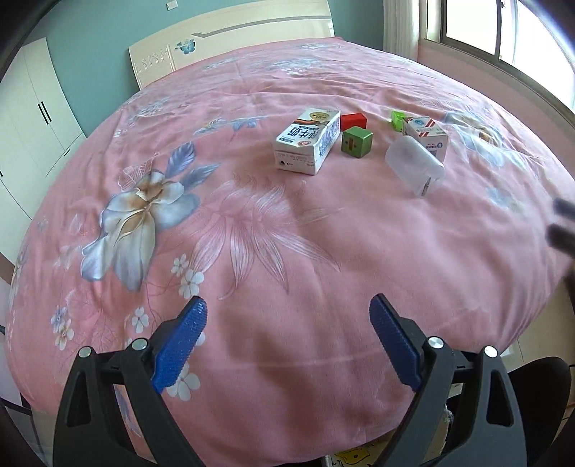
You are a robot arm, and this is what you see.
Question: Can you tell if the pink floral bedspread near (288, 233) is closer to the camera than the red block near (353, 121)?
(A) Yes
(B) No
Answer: A

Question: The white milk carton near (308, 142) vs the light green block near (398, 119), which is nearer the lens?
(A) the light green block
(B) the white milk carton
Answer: B

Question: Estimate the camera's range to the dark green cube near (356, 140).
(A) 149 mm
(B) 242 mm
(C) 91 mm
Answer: B

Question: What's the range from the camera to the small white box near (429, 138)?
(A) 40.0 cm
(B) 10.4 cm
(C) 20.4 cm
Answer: C

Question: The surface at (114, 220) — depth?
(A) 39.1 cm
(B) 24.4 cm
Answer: B

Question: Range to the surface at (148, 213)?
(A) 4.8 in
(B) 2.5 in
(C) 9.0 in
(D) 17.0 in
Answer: C

